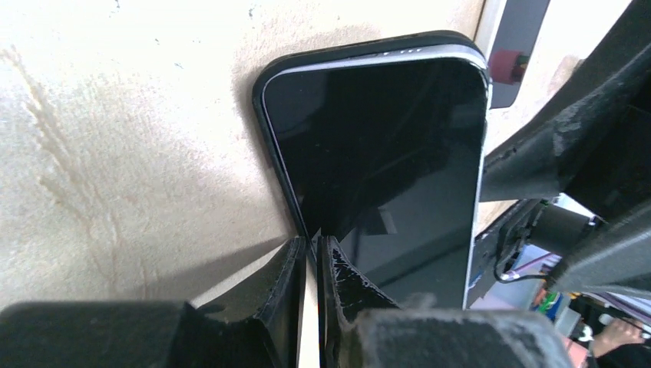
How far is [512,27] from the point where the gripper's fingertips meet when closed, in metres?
0.184

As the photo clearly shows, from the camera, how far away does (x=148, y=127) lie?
0.316ft

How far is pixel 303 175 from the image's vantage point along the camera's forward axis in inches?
5.05

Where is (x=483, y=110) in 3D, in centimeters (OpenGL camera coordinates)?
(5.4, 2.7, -11.6)

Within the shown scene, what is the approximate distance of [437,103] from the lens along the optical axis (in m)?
0.113

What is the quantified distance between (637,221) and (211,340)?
0.126m

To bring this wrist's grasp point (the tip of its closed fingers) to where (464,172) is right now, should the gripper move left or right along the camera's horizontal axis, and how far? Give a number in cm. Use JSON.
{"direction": "right", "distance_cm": 6.2}

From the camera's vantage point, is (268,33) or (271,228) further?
(271,228)

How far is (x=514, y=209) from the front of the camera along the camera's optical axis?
1.350 feet

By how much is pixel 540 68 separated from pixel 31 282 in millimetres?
372

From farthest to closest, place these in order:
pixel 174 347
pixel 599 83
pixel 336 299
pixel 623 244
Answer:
pixel 599 83 > pixel 623 244 > pixel 336 299 > pixel 174 347

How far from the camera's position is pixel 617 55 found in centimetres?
13.4

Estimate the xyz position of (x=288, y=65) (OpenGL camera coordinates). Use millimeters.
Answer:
(-14, 39, -106)

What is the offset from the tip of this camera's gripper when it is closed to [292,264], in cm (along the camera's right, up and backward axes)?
(-0.5, 0.0, 4.1)

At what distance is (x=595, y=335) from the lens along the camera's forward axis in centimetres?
120.9

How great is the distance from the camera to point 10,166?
0.079 metres

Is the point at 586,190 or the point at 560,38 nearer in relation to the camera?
the point at 586,190

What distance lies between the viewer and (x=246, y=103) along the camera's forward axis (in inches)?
4.52

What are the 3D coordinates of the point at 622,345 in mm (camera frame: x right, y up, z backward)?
(1025, -556, -1148)

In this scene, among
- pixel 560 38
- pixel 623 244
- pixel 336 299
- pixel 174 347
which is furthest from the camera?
pixel 560 38

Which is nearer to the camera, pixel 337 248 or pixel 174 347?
pixel 174 347

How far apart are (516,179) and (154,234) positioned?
0.493 ft

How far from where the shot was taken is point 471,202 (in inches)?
5.57

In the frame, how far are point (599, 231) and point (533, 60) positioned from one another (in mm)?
230

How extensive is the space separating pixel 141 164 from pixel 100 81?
0.082ft

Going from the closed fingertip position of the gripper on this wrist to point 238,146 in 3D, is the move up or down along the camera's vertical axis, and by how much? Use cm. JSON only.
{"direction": "up", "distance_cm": 4.0}

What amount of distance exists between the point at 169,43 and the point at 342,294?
8.3cm
